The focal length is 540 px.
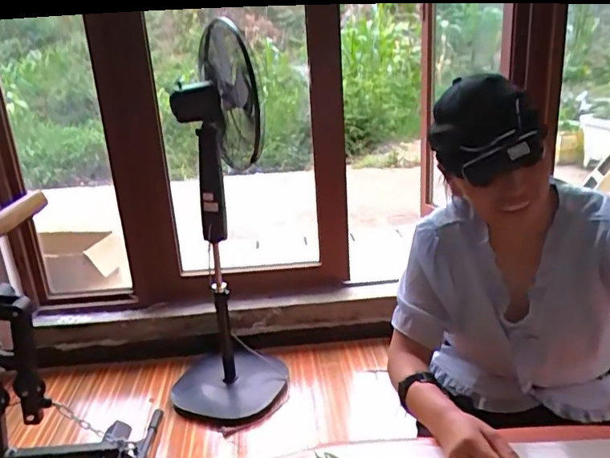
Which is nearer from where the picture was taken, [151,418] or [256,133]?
[256,133]

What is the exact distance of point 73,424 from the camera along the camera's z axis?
175.4cm

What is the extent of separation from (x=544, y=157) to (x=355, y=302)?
67.52 inches

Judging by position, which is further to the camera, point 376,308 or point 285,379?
point 376,308

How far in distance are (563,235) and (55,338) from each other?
213.5cm

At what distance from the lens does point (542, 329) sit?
896mm

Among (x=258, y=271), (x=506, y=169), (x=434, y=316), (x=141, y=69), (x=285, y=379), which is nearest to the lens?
(x=506, y=169)

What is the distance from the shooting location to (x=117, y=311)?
2.370 meters

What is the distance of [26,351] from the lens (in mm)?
1656

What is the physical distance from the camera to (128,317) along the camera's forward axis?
2.349 metres

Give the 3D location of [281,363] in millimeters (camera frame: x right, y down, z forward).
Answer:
(-93, 526, 2124)

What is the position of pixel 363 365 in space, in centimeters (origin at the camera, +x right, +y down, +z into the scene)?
(23.8, 56.0, 222.2)

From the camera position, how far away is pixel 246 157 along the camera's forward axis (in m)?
1.721

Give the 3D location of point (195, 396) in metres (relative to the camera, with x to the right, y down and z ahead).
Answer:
(-0.437, 0.668, 2.168)

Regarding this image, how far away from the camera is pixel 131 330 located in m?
2.348

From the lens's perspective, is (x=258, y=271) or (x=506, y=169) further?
(x=258, y=271)

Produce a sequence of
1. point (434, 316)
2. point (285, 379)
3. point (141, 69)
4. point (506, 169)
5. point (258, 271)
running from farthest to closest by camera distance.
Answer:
point (258, 271), point (285, 379), point (141, 69), point (434, 316), point (506, 169)

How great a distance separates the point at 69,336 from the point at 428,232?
6.224 feet

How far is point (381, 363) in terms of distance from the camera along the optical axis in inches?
86.64

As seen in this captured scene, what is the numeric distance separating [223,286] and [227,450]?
21.38 inches

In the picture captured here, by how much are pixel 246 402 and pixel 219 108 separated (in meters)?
1.071

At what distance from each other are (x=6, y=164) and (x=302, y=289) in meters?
1.321

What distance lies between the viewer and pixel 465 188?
0.867 metres
